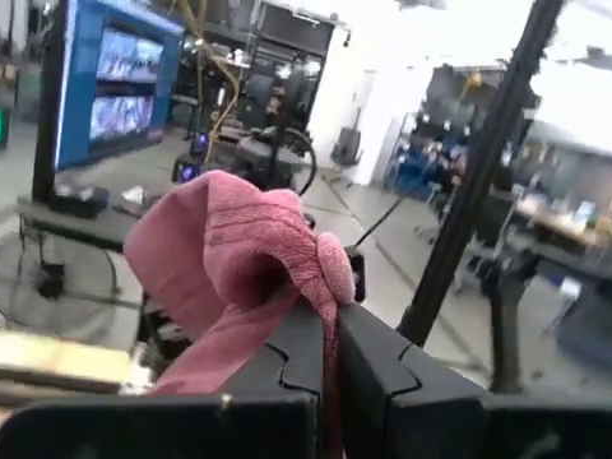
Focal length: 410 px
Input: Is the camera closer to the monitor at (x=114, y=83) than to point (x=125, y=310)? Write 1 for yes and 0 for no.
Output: 1
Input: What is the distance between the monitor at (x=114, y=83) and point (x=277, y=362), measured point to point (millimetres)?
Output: ~1174 millimetres
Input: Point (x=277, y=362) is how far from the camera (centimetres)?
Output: ~6.7 centimetres
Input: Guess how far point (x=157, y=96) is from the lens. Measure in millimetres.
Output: ~1364 millimetres
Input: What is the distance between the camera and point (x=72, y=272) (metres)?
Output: ~2.059 metres
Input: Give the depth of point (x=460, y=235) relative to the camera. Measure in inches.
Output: ~26.0 inches
